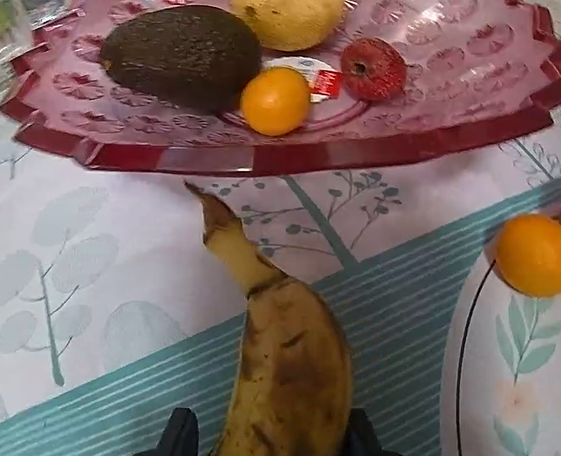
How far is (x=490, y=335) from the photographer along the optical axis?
133 millimetres

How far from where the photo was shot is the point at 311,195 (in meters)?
0.176

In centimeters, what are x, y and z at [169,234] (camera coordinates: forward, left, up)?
(17.0, 4.8, -0.2)

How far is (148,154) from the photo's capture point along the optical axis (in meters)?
0.102

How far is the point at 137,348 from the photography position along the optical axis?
141 mm

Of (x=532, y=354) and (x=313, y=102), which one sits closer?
(x=532, y=354)

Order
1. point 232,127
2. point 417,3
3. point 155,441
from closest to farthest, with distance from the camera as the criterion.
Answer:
point 155,441 → point 232,127 → point 417,3

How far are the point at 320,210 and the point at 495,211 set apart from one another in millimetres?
82

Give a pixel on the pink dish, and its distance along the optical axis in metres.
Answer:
[490,134], 0.099 metres

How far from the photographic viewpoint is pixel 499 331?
0.134 meters

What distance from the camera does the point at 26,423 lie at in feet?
0.411

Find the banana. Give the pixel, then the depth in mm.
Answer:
(284, 432), 91 mm

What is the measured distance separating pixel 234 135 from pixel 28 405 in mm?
155

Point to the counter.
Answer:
[58, 437]

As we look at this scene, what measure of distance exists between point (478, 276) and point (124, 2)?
26.4 centimetres

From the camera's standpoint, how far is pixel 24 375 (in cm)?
13.8

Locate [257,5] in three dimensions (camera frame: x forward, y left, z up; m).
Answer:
(0.199, 0.011, 0.127)

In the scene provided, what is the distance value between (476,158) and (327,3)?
0.119 m

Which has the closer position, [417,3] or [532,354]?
[532,354]

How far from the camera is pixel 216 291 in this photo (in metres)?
0.153
